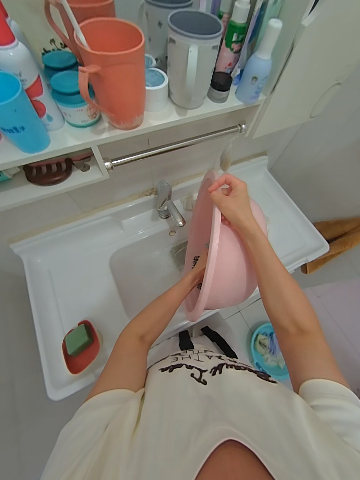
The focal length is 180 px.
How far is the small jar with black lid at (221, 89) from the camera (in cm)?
37.2
